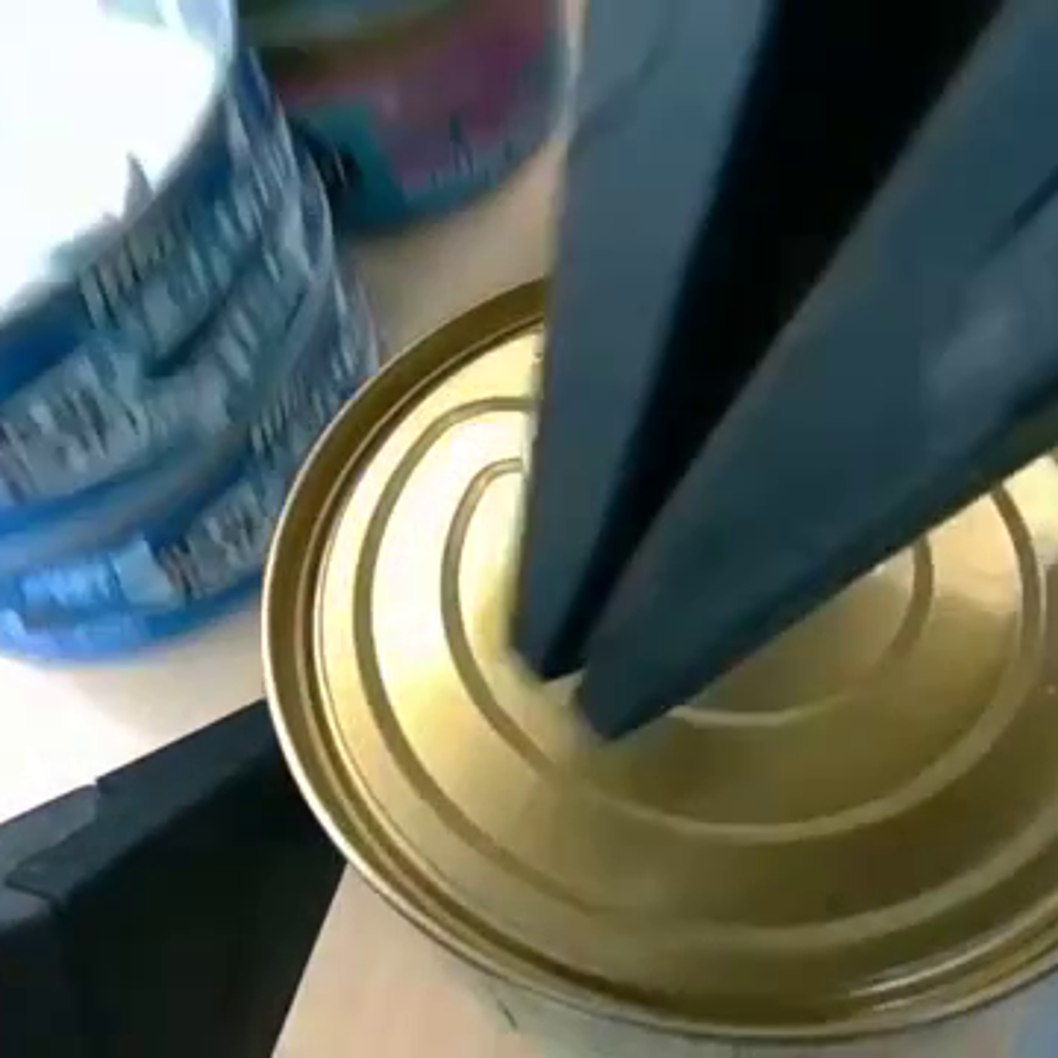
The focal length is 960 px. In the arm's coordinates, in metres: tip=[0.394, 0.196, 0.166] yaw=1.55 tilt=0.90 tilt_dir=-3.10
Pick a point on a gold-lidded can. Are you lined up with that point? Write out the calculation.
Gold-lidded can: pixel (988, 768)
Spot straight below the gripper: (734, 705)
Error right in the picture ≈ 0.019 m
Error up in the picture ≈ -0.018 m
Picture right, in the arm's axes = (cos(yaw), sin(yaw)) = (cos(1.55), sin(1.55)) = (0.021, 1.000)
Picture up, in the arm's axes = (-sin(yaw), cos(yaw)) = (-1.000, 0.021)
Move = error right × picture right + error up × picture up = 0.019 × (0.021, 1.000) + (-0.018) × (-1.000, 0.021) = (0.018, 0.019) m
New position = tip + move = (0.394, 0.196) + (0.018, 0.019) = (0.412, 0.215) m
Length of the move = √(0.018² + 0.019²) = 0.026 m
Lined up (within 0.02 m)? 0.026 ≥ 0.02, so no
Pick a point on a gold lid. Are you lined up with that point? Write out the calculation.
Gold lid: pixel (668, 747)
Spot straight below the gripper: (734, 705)
Error right in the picture ≈ -0.006 m
Error up in the picture ≈ -0.015 m
Picture right, in the arm's axes = (cos(yaw), sin(yaw)) = (cos(1.55), sin(1.55)) = (0.021, 1.000)
Picture up, in the arm's axes = (-sin(yaw), cos(yaw)) = (-1.000, 0.021)
Move = error right × picture right + error up × picture up = -0.006 × (0.021, 1.000) + (-0.015) × (-1.000, 0.021) = (0.015, -0.006) m
New position = tip + move = (0.394, 0.196) + (0.015, -0.006) = (0.409, 0.190) m
Length of the move = √(0.015² + (-0.006)²) = 0.016 m
Lined up (within 0.02 m)? 0.016 < 0.02, so yes
